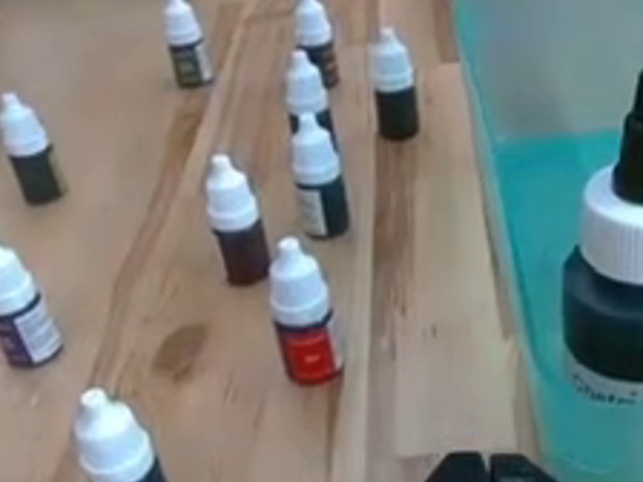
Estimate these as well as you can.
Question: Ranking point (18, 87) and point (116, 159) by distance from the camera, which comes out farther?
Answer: point (18, 87)

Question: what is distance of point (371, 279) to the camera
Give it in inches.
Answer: 13.5

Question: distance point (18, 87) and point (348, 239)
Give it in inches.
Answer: 10.7

